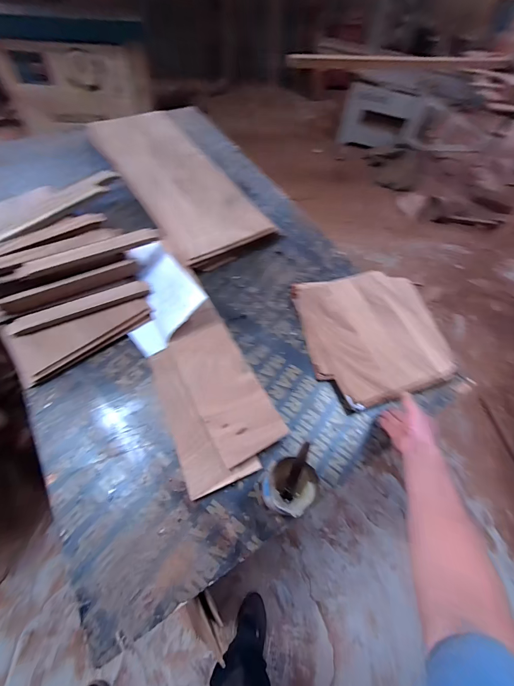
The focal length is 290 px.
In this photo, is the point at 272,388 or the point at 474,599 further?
the point at 272,388

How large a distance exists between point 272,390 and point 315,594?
93.1 cm

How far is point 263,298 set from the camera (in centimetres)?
79.1

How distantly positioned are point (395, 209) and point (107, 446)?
2417 mm

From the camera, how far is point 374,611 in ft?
3.434

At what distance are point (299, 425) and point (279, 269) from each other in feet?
1.510

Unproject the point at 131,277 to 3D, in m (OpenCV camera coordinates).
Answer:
(-0.324, -0.169, 0.745)

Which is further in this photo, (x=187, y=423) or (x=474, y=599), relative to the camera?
(x=187, y=423)

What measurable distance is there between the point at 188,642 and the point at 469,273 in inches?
97.53

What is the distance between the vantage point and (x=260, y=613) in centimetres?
99.6

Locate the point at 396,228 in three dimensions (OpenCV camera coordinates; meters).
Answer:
(1.072, -0.878, 2.224)

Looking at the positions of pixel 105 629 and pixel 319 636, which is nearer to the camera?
pixel 105 629

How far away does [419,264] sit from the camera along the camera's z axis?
2174 millimetres

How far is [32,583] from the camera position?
0.983 m

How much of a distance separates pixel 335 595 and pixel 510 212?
257.9cm

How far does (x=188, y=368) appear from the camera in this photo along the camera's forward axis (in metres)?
0.647

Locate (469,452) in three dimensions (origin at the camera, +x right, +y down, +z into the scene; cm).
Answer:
(99.7, 51.5, 135.3)

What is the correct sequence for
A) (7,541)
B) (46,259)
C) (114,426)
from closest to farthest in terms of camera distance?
1. (114,426)
2. (46,259)
3. (7,541)

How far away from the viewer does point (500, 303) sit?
1.923 meters

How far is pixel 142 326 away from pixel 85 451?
29.3 centimetres

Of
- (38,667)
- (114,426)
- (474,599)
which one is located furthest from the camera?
(38,667)

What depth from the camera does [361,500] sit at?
123.2cm

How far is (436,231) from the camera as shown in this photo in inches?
85.96
